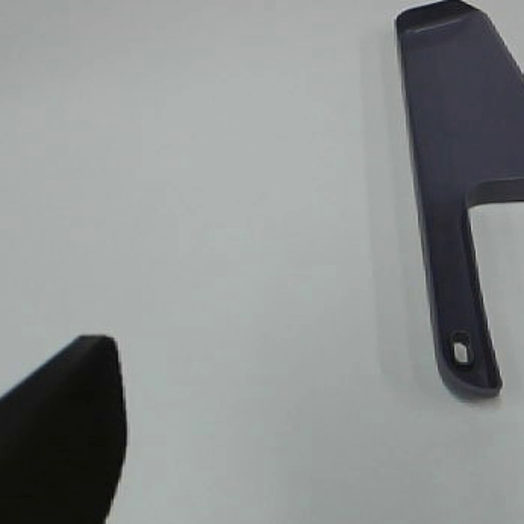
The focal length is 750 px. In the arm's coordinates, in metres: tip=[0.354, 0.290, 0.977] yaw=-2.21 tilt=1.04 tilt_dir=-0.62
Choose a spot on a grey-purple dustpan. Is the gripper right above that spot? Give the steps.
Grey-purple dustpan: at (474, 158)
Where the gripper would land: below the picture
Gap right in the picture ~ 0.086 m
Gap up in the picture ~ 0.258 m
Picture right, in the arm's axes = (cos(yaw), sin(yaw)) = (cos(-2.21), sin(-2.21)) = (-0.597, -0.803)
Picture up, in the arm's axes = (-sin(yaw), cos(yaw)) = (0.803, -0.597)
Move = gap right * picture right + gap up * picture up = 0.086 * (-0.597, -0.803) + 0.258 * (0.803, -0.597) = (0.156, -0.223) m
New position = tip + move = (0.354, 0.290) + (0.156, -0.223) = (0.510, 0.067) m
Distance to move = sqrt(0.156**2 + (-0.223)**2) = 0.272 m
Lined up (within 0.02 m)? 0.272 >= 0.02, so no
